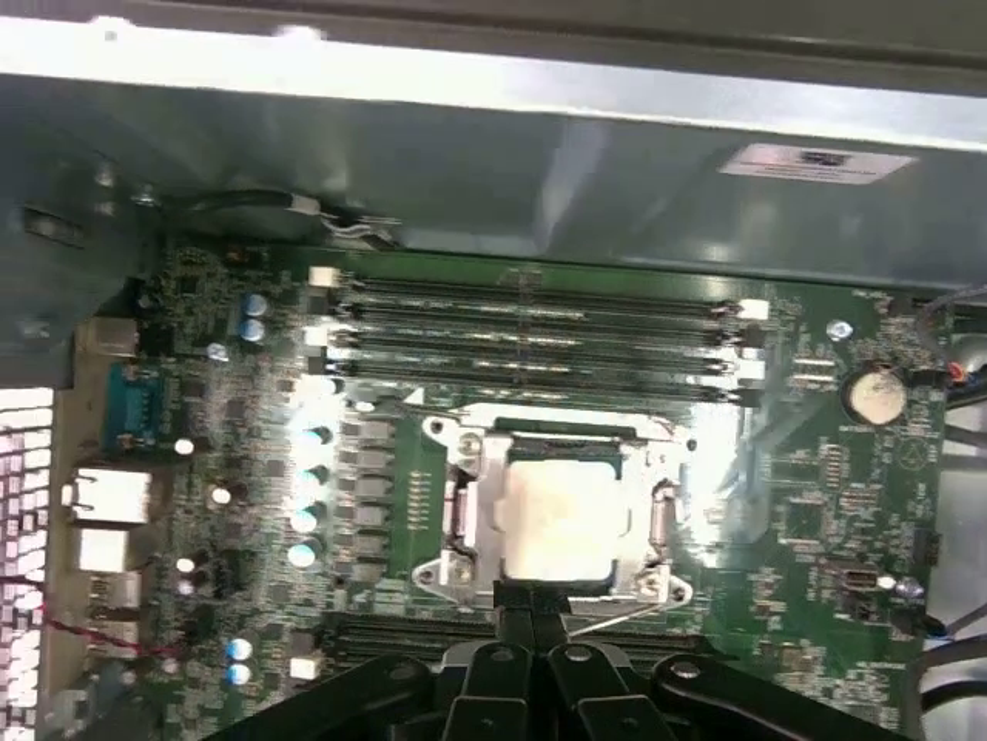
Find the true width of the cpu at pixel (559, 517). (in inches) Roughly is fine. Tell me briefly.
Around 2 inches across.

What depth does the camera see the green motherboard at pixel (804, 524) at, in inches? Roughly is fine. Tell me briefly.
Roughly 9 inches from the viewpoint.

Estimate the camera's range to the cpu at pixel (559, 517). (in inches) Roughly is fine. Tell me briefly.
Around 9 inches.

